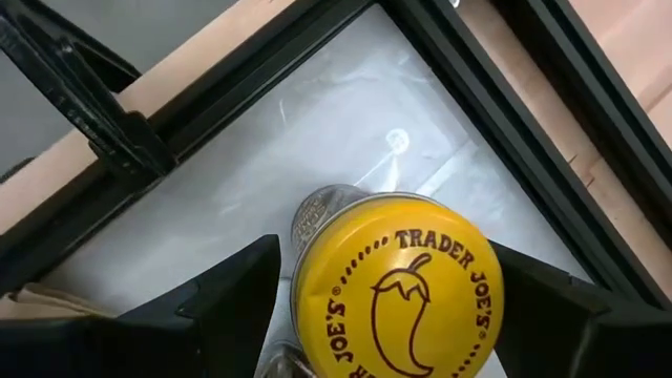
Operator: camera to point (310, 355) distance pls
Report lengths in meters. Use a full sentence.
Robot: Point (310, 355) is at a depth of 0.071 meters.
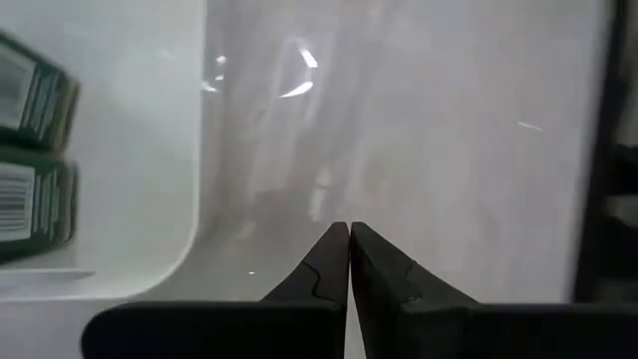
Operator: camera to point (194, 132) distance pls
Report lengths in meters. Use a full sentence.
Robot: Point (194, 132) is at a depth of 0.191 meters.
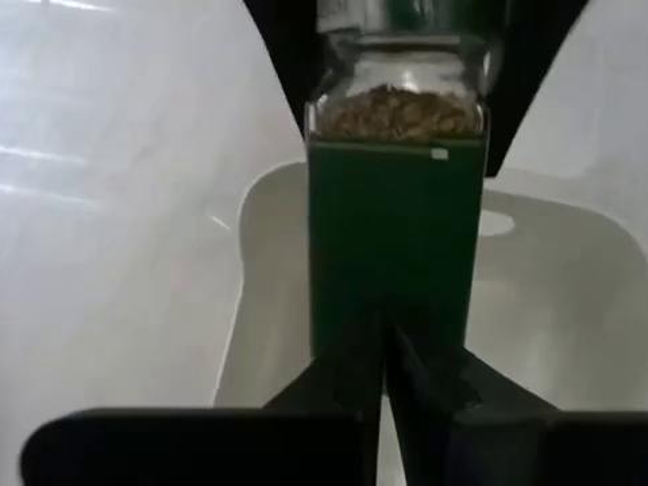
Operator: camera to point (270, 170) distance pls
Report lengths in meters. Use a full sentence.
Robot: Point (270, 170) is at a depth of 0.246 meters.
